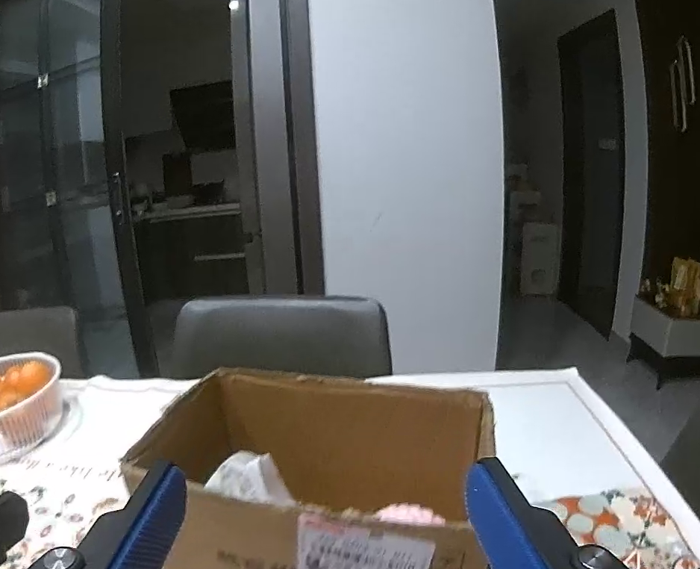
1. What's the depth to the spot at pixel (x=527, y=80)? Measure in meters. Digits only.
3.317
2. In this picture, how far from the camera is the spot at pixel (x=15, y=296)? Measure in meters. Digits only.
1.689
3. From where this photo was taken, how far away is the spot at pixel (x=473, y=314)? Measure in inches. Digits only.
60.1
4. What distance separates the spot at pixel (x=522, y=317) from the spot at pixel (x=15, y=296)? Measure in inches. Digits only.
120.3
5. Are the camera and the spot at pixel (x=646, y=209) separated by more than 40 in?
Yes
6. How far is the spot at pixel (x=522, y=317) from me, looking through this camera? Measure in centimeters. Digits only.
307.1
